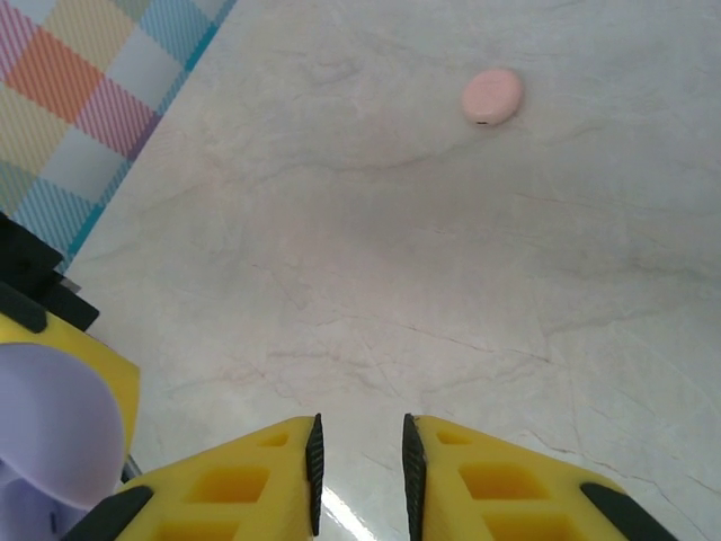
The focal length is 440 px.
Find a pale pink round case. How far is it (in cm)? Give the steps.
Pixel: (492, 98)
Edge pixels: (463, 111), (521, 82)
Apparent size = √((521 - 463)² + (111 - 82)²) = 65 px
Actual size ≈ 5.0 cm
Depth = focal length · actual size / apparent size = 440 · 5.0 / 65 = 33.8 cm
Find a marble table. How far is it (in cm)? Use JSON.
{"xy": [372, 259], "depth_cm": 37.9}
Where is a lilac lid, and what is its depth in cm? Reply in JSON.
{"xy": [51, 426], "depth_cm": 7.6}
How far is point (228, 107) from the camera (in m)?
0.58
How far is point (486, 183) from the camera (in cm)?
35.0
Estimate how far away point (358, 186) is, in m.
0.42
